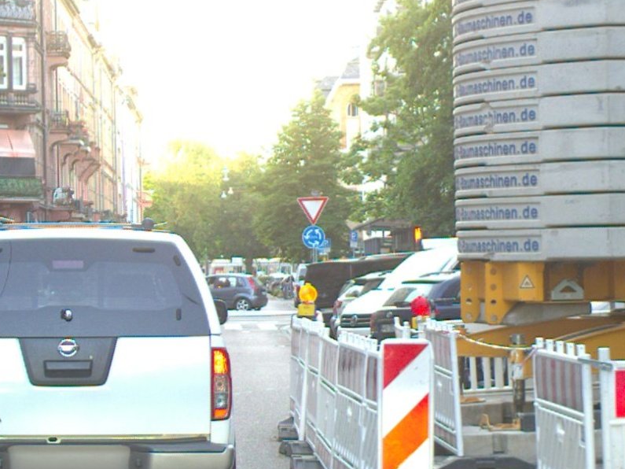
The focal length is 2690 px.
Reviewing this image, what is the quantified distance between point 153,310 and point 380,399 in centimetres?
198

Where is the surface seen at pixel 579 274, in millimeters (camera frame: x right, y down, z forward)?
(2286, 337, 23228)

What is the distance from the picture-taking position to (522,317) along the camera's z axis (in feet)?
76.5

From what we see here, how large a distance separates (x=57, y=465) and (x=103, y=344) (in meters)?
0.66

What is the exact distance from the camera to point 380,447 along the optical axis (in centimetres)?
1705

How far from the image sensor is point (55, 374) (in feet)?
45.1

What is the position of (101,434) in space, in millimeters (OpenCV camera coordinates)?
(-1086, 1023, 13828)

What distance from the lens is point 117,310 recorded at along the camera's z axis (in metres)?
15.3

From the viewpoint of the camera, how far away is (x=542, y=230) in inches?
899

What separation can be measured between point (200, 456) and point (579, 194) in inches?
369

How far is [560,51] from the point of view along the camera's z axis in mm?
22539

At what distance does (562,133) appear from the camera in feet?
74.3

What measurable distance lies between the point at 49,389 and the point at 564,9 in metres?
9.87

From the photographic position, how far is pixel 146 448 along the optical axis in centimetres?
1387

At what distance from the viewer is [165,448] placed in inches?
547

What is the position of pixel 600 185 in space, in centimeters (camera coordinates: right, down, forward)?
(237, -40, 2232)
